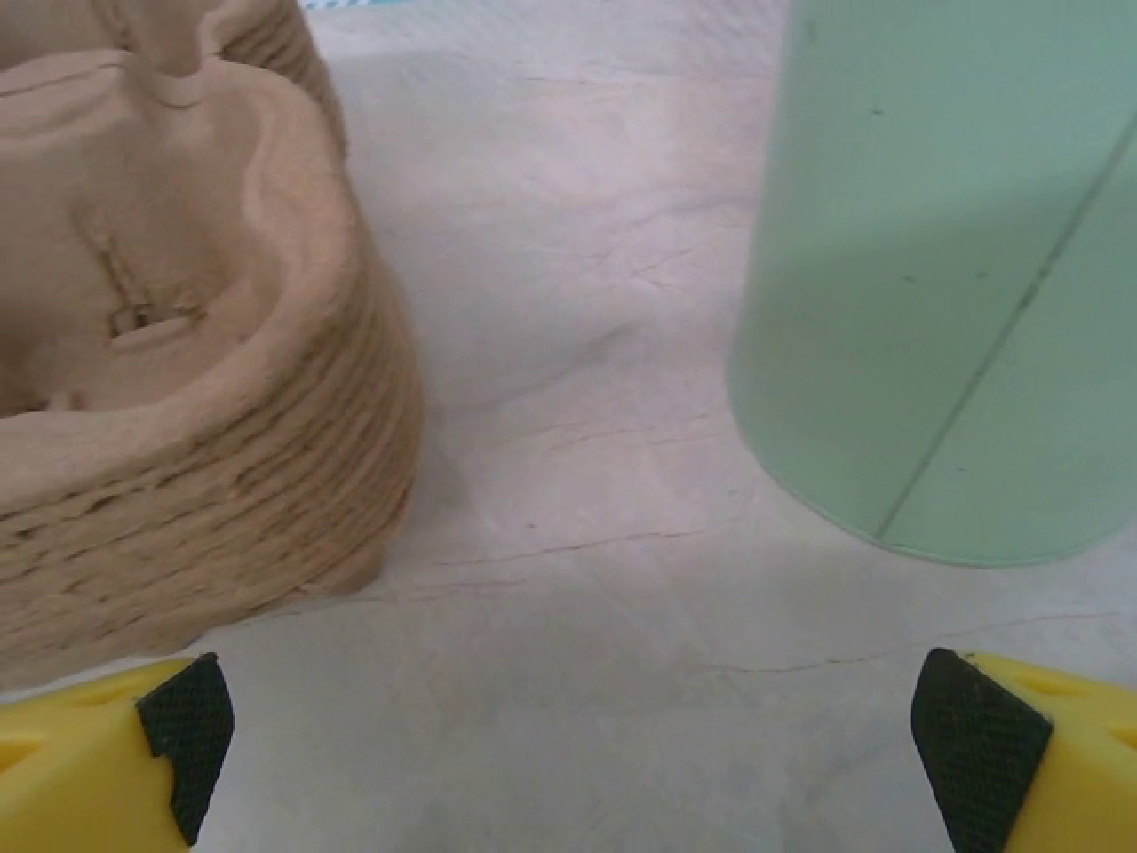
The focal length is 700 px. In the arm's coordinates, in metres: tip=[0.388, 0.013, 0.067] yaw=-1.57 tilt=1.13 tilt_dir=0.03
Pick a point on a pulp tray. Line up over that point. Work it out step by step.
Pulp tray: at (198, 409)
Where the gripper would land: (590, 783)
Gap right in the picture: about -0.044 m
Gap up in the picture: about 0.025 m
Picture right, in the arm's axes = (cos(yaw), sin(yaw)) = (cos(-1.57), sin(-1.57)) = (0.001, -1.000)
Picture up, in the arm's axes = (-sin(yaw), cos(yaw)) = (1.000, 0.001)
Move = gap right * picture right + gap up * picture up = -0.044 * (0.001, -1.000) + 0.025 * (1.000, 0.001) = (0.025, 0.044) m
Goal = tip + move = (0.388, 0.013) + (0.025, 0.044) = (0.413, 0.057) m
Distance to move = sqrt(0.025^2 + 0.044^2) = 0.051 m
Lined up already (within 0.02 m)? 0.051 >= 0.02, so no
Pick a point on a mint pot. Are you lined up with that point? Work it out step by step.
Mint pot: at (942, 267)
Where the gripper would land: (590, 783)
Gap right in the picture: about 0.058 m
Gap up in the picture: about 0.054 m
Picture right, in the arm's axes = (cos(yaw), sin(yaw)) = (cos(-1.57), sin(-1.57)) = (0.001, -1.000)
Picture up, in the arm's axes = (-sin(yaw), cos(yaw)) = (1.000, 0.001)
Move = gap right * picture right + gap up * picture up = 0.058 * (0.001, -1.000) + 0.054 * (1.000, 0.001) = (0.054, -0.058) m
Goal = tip + move = (0.388, 0.013) + (0.054, -0.058) = (0.442, -0.045) m
Distance to move = sqrt(0.054^2 + (-0.058)^2) = 0.079 m
Lined up (within 0.02 m)? 0.079 >= 0.02, so no
